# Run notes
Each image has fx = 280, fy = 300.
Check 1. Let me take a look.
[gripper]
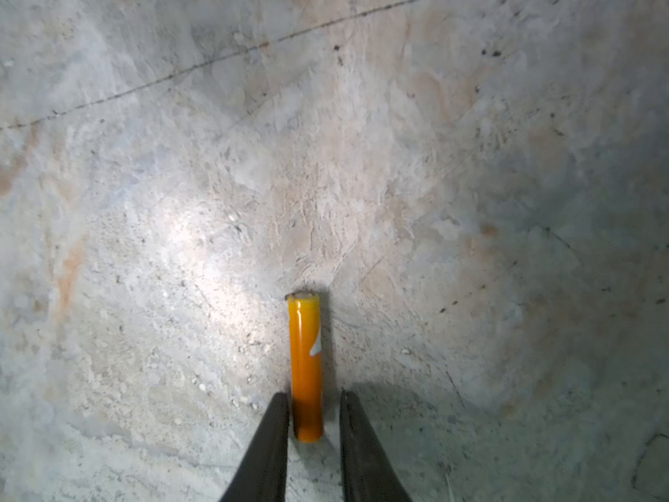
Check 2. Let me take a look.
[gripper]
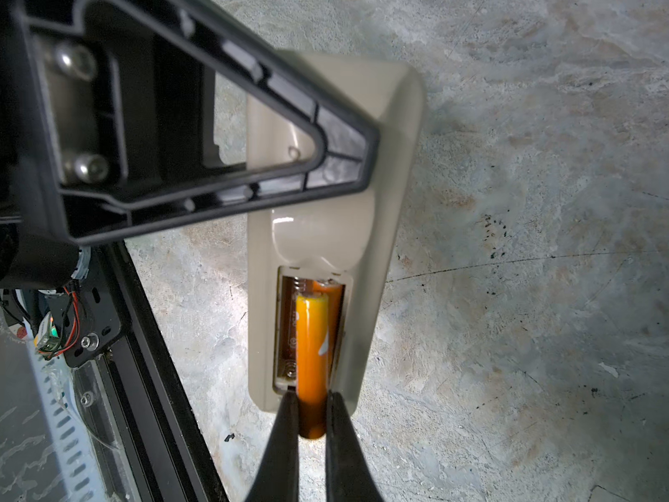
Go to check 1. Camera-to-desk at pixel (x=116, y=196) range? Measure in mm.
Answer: 100
